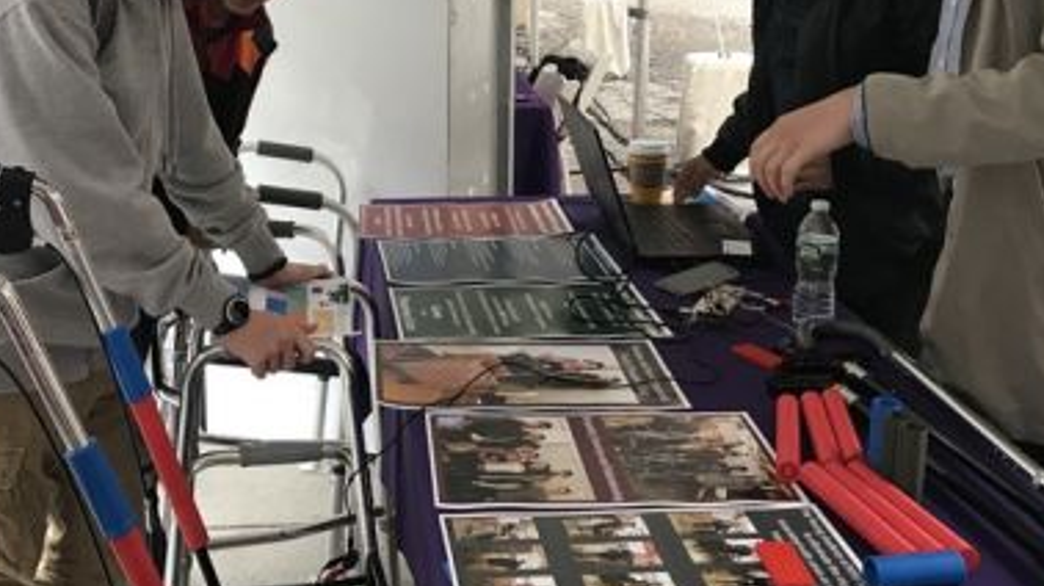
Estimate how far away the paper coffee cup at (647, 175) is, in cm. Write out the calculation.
Edges: (649, 138), (646, 203)
Physical size ~ 14.3 cm
Size in the image = sqrt((649 - 646)**2 + (203 - 138)**2) = 65 px
Focal length ~ 1330 px
Distance from the camera = focal length * physical size / size in the image = 1330 * 14.3 / 65 = 292.6 cm
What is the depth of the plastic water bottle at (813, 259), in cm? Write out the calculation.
Edges: (814, 198), (806, 336)
Physical size ~ 21.8 cm
Size in the image = sqrt((814 - 806)**2 + (336 - 198)**2) = 138 px
Distance from the camera = focal length * physical size / size in the image = 1330 * 21.8 / 138 = 210.1 cm
